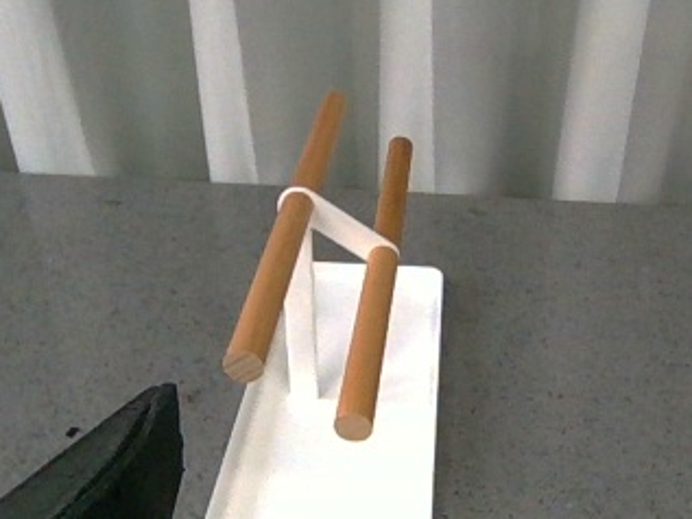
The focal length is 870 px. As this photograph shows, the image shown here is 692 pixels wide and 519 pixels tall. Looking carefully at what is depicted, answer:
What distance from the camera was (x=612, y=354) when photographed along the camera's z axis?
21.11 inches

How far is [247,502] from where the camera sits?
44.5 cm

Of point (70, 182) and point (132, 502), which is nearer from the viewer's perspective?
point (132, 502)

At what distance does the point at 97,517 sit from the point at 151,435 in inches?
0.49

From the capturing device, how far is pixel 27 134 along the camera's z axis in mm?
733

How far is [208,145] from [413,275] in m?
0.223

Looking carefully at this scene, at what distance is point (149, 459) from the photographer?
0.304 ft

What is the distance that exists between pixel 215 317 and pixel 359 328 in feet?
0.728

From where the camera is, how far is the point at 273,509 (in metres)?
0.440

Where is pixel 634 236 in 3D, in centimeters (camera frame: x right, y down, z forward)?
(22.4, -1.8, 65.7)

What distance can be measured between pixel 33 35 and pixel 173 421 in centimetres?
63.4

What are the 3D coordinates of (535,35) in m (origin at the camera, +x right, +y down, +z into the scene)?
(0.143, -0.169, 0.642)

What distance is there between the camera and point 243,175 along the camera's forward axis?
0.726 meters

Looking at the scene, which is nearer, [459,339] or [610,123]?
[459,339]

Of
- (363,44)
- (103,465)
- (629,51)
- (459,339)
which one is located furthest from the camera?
(363,44)

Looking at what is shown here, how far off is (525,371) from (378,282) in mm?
166

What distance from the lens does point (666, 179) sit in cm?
69.7

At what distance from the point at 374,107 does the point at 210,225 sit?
0.519 ft

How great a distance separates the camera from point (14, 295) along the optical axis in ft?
1.987

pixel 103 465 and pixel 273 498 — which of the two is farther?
pixel 273 498

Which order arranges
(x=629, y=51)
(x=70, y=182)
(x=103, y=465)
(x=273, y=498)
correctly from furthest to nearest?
1. (x=70, y=182)
2. (x=629, y=51)
3. (x=273, y=498)
4. (x=103, y=465)

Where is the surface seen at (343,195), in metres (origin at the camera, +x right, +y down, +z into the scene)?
(0.000, -0.053, 0.723)

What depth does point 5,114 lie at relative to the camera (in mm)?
743
